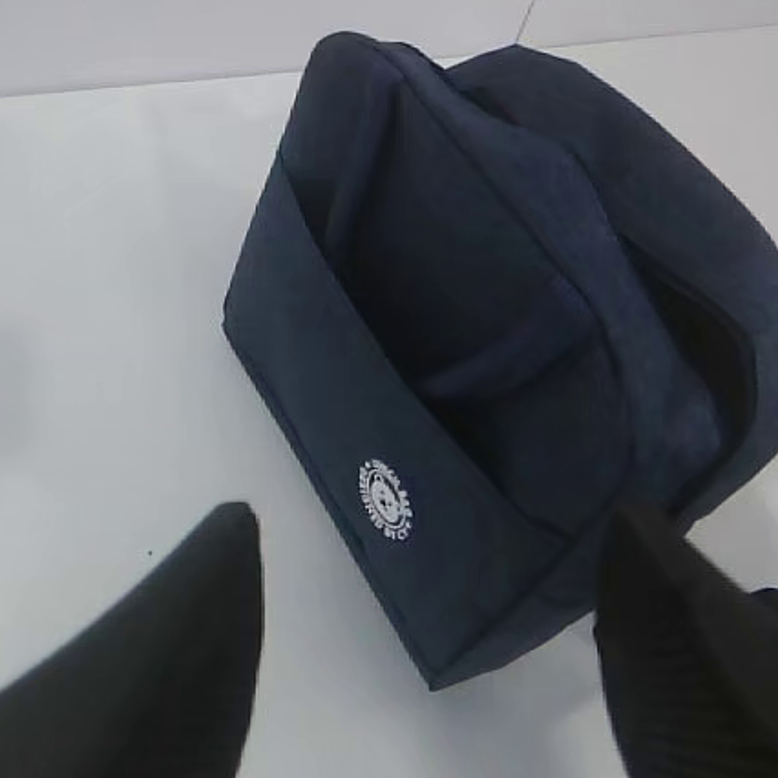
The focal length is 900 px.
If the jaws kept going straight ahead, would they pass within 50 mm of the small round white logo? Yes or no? No.
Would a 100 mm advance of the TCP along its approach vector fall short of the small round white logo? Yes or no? Yes.
